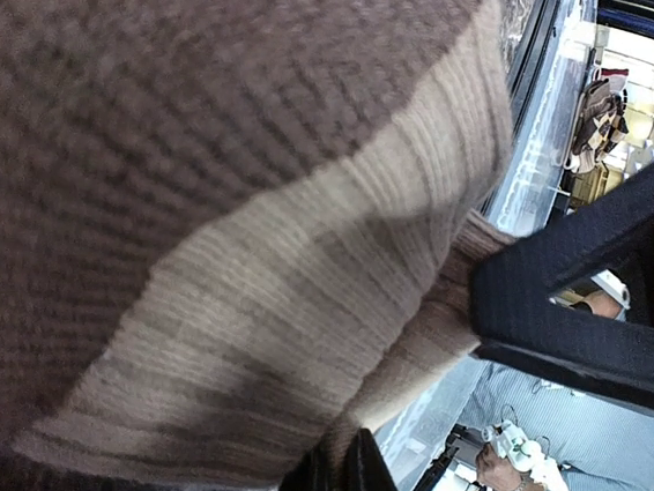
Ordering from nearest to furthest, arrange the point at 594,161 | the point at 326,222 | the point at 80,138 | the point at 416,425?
1. the point at 80,138
2. the point at 326,222
3. the point at 416,425
4. the point at 594,161

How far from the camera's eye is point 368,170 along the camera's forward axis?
0.05 metres

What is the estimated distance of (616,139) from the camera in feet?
1.71

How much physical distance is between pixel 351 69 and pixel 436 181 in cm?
2.9

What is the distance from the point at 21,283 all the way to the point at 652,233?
0.10 m

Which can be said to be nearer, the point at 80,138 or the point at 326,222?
the point at 80,138

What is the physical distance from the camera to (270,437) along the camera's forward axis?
65mm

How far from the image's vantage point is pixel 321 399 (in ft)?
0.24

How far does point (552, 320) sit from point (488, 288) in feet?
0.05

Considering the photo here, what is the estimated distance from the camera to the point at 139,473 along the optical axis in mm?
46

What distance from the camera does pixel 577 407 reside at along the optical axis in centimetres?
73.9

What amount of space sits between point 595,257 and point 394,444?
6.37 inches

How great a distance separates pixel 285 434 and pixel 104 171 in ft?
0.19

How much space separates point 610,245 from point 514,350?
2.9cm

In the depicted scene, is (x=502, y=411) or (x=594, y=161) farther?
(x=502, y=411)

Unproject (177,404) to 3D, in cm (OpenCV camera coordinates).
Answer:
(-1.9, 2.1, 4.6)

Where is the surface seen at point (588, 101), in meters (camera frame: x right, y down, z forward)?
(0.399, -0.217, 0.486)

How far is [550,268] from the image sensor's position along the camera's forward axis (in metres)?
0.07

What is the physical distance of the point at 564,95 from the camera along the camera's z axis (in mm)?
298

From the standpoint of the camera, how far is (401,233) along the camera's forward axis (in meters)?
0.07

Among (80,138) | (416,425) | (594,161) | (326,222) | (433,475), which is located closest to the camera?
(80,138)

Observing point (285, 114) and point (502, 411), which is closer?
point (285, 114)

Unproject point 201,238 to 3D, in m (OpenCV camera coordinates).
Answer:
(-0.013, -0.001, 0.041)
